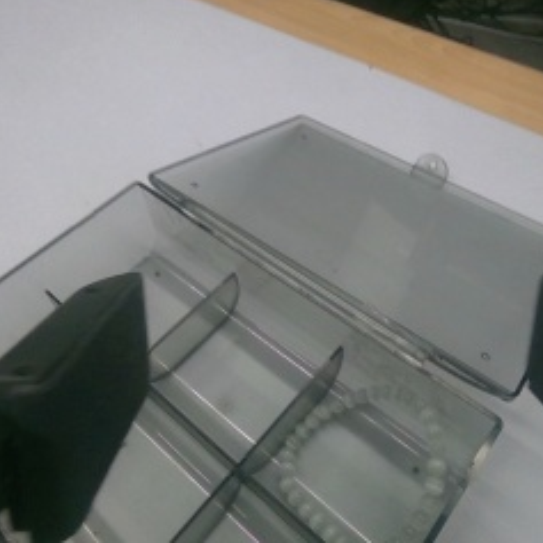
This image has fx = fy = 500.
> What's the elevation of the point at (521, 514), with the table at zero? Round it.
About 0 centimeters
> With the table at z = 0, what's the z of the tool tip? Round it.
About 11 centimeters
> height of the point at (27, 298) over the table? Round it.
About 3 centimeters
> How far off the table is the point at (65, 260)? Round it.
About 3 centimeters
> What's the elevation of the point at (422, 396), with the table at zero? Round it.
About 3 centimeters
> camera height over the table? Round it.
About 20 centimeters
